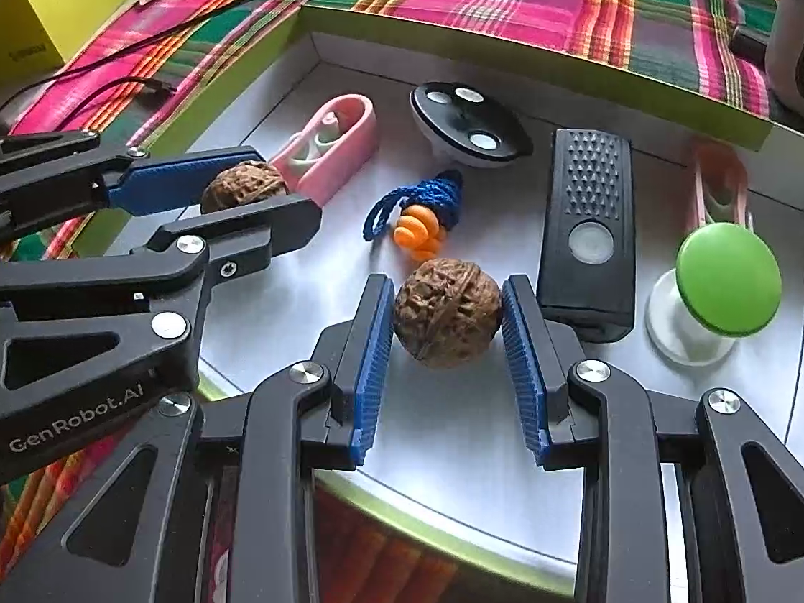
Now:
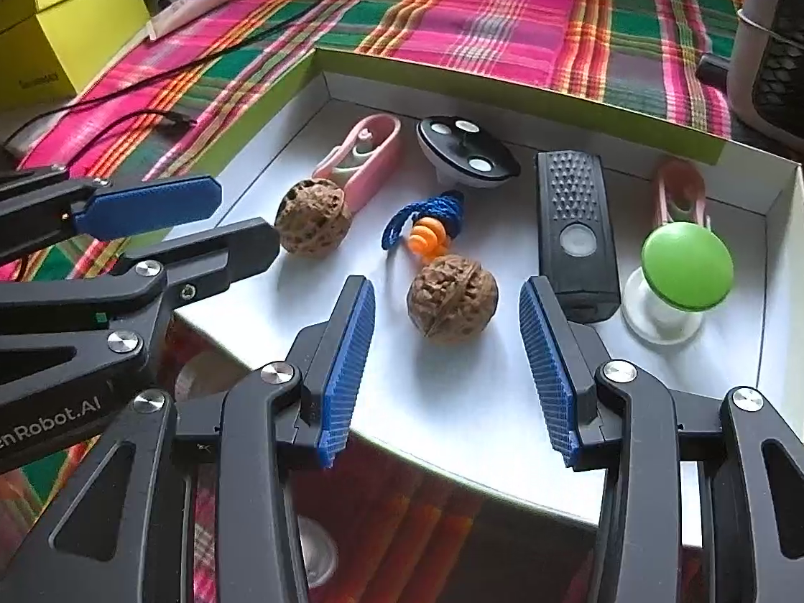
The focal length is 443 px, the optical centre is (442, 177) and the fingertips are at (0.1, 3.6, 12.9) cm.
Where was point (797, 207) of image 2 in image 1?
out of view
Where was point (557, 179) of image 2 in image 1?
[576, 163]
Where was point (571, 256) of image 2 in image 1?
[581, 262]
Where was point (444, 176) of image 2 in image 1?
[440, 153]
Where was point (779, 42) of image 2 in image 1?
out of view
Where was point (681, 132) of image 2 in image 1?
[719, 110]
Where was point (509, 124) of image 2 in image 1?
[520, 93]
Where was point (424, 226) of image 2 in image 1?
[412, 216]
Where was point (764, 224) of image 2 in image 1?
out of view
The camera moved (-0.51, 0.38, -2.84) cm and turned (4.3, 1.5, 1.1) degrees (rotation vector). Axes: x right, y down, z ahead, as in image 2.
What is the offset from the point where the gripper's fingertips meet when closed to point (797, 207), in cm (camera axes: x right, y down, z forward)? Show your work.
Match in image 1: out of view, so can't triangulate
Depth ≈ 13.2 cm
Right of the camera ≈ 13.9 cm
Down from the camera ≈ 1.2 cm
From the fingertips = (right, down, depth) − fingertips = (13.9, 1.2, 13.2) − (0.1, 3.6, 12.9) = (13.8, -2.4, 0.3) cm
Between the fingers? no
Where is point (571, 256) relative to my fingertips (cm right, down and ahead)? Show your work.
Match in image 1: (581, 262)
Lens distortion: small
Without the rotation = (581, 262) rotated by (-4.3, -1.5, -1.1) degrees = (573, 294)
Shift in y = 294 − 256 = 38 px
Pixels from centre = 294 − 177 = 117 px
Depth = (focal length × move down − pixels from centre × move ahead) ÷ shift = (443 × 0.38 − 117 × (-2.84)) ÷ 38 = (168.34 − (-332.28)) ÷ 38 = 500.62 ÷ 38 = 13.2 cm
Right of the camera ≈ 4.0 cm
Down from the camera ≈ 2.4 cm
From the fingertips = (right, down, depth) − fingertips = (4.0, 2.4, 13.2) − (0.1, 3.6, 12.9) = (3.9, -1.2, 0.3) cm
Between the fingers? maybe
